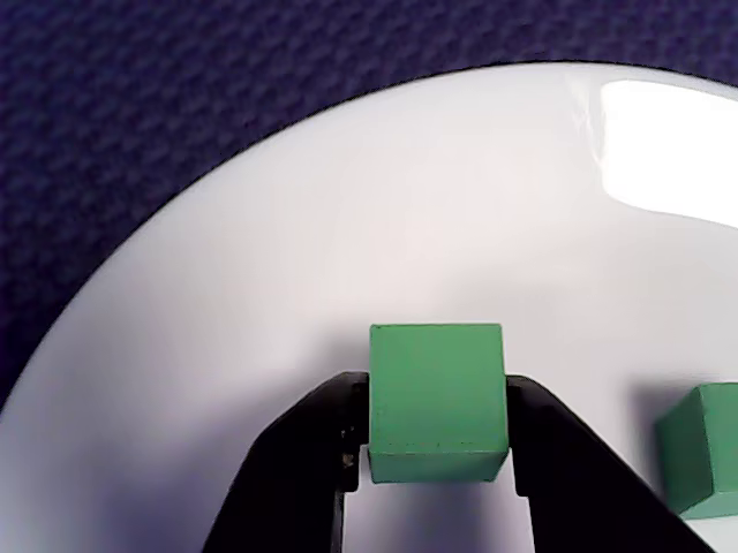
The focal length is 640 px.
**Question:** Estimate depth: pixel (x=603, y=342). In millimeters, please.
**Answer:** 133 mm or so.

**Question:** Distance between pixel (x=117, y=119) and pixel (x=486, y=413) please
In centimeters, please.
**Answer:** Straight line: 10.9 cm.

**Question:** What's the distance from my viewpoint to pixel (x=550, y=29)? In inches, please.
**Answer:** It's 6.2 in away.

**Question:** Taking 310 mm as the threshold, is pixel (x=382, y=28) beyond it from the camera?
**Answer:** No.

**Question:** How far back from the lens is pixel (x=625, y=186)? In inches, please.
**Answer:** It's roughly 5.6 in from the lens.

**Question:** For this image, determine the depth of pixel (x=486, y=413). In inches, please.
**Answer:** Roughly 3.8 in.

